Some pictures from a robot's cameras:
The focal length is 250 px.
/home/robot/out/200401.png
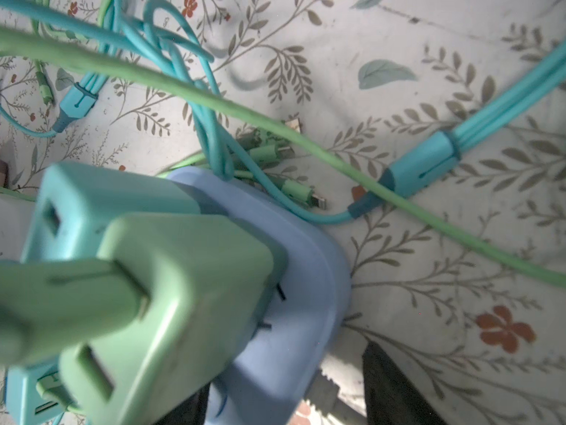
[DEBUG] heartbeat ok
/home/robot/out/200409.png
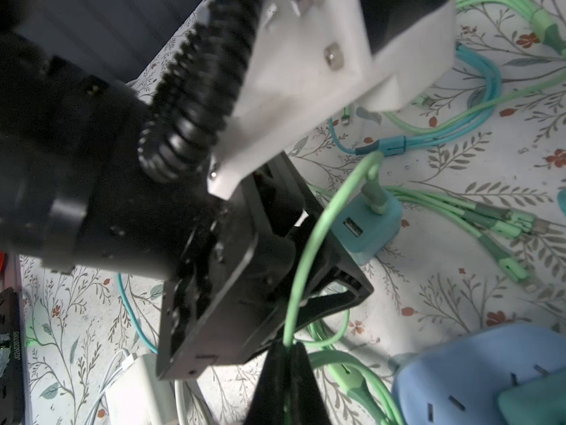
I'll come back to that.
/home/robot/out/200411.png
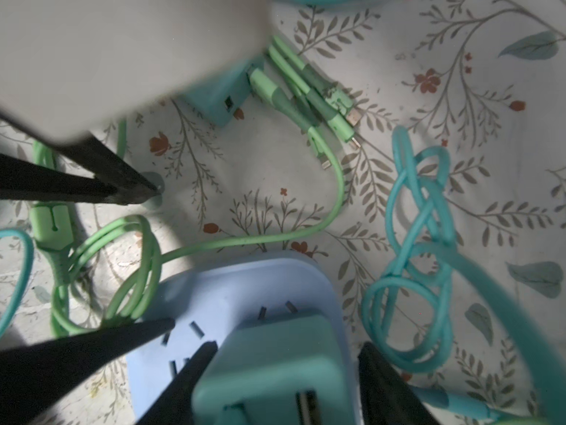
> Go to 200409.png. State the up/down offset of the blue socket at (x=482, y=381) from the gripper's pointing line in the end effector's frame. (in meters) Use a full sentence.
In the gripper's frame, the blue socket at (x=482, y=381) sits relative to its pointing line, up or down, at 0.038 m down.
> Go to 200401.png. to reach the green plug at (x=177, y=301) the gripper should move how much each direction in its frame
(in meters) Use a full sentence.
The hand-frame displacement from the fingertips to the green plug at (x=177, y=301) is 0.018 m to the left, 0.056 m up and 0.030 m back.
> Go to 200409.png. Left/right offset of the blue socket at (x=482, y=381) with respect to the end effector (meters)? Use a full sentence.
Lining my fingers up with the blue socket at (x=482, y=381) takes a sideways move of 0.099 m to the right.
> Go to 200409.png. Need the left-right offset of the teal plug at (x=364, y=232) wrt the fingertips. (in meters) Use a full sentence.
To be in line with the teal plug at (x=364, y=232), the fingertips should slide 0.046 m to the right.
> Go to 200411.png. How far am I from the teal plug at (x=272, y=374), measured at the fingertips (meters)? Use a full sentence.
Measured at the fingertips, my distance to the teal plug at (x=272, y=374) is 0.035 m.
